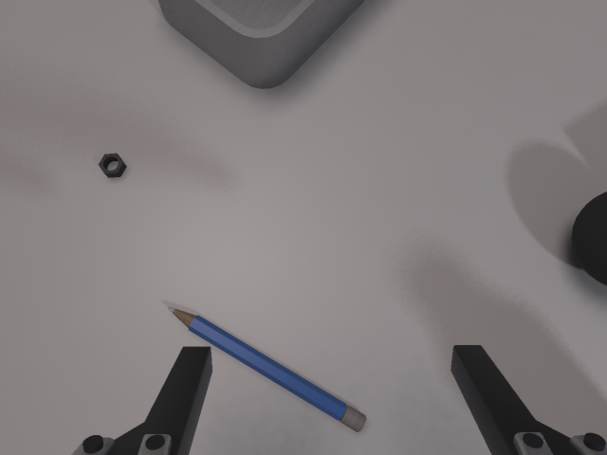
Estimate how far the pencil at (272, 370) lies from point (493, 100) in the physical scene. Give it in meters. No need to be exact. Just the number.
0.22

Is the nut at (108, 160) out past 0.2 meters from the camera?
yes

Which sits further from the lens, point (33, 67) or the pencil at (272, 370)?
point (33, 67)

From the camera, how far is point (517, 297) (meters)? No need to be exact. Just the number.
0.28

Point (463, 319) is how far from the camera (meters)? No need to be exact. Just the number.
0.28

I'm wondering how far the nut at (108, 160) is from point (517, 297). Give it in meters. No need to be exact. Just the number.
0.26

